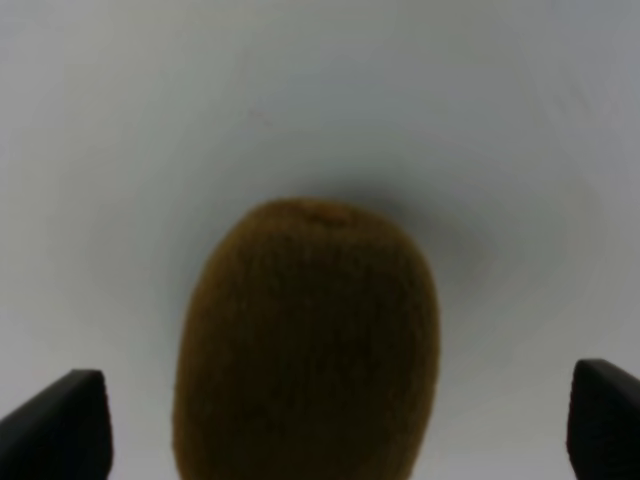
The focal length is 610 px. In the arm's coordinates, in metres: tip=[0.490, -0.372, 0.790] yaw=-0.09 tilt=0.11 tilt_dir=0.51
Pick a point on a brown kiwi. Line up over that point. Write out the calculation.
Brown kiwi: pixel (311, 339)
Going straight down, the gripper lands at: (335, 394)
Error right in the picture: about -0.005 m
Error up in the picture: about 0.012 m
Picture right, in the arm's axes = (cos(yaw), sin(yaw)) = (cos(-0.09), sin(-0.09)) = (0.996, -0.090)
Picture up, in the arm's axes = (-sin(yaw), cos(yaw)) = (0.090, 0.996)
Move = error right * picture right + error up * picture up = -0.005 * (0.996, -0.090) + 0.012 * (0.090, 0.996) = (-0.004, 0.012) m
Target = tip + move = (0.490, -0.372) + (-0.004, 0.012) = (0.486, -0.360) m
Length of the move = sqrt((-0.004)^2 + 0.012^2) = 0.013 m
Lined up already (within 0.02 m)? 0.013 < 0.02, so yes
